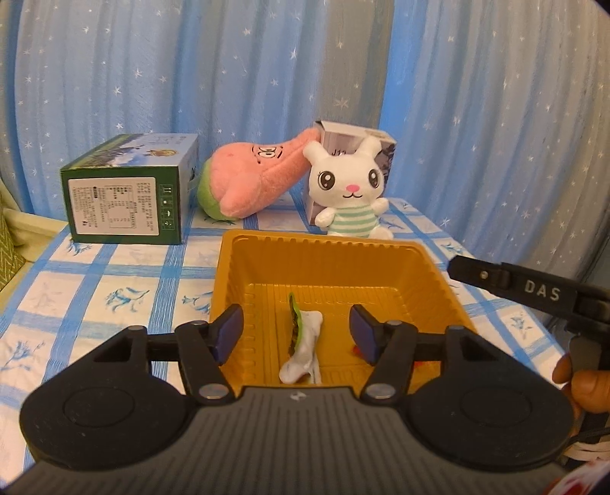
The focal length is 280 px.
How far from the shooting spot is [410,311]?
36.5cm

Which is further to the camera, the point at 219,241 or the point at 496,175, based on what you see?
the point at 496,175

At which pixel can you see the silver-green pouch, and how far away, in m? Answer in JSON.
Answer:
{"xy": [300, 348], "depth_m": 0.267}

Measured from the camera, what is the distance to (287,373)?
0.811 feet

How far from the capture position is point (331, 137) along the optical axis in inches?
18.40

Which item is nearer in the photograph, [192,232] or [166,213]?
[166,213]

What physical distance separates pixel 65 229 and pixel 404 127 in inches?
32.79

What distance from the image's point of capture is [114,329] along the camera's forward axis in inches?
10.49

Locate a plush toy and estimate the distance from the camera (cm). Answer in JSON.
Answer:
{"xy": [251, 178], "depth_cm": 46.2}

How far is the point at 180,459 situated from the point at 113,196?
1.391 feet

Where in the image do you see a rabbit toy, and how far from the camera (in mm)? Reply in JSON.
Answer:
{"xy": [348, 190], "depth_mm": 430}

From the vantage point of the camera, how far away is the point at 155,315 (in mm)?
300

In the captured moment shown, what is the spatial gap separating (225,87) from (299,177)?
352 mm

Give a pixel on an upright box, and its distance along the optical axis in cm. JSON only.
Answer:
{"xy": [331, 136], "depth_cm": 46.7}

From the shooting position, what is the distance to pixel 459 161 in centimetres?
70.2

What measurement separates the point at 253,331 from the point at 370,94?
1.945ft

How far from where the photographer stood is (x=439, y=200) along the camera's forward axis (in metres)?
0.762

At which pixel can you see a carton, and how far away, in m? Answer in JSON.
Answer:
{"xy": [122, 198], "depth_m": 0.365}

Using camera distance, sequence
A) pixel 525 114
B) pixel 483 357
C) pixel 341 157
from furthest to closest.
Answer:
pixel 525 114 > pixel 341 157 > pixel 483 357

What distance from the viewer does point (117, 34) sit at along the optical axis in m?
0.511

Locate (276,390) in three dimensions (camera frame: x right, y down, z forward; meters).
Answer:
(-0.005, 0.035, 0.060)

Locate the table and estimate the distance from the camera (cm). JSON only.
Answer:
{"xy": [114, 274], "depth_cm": 34.0}

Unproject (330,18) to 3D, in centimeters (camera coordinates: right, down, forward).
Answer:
(7.4, -50.4, 49.4)
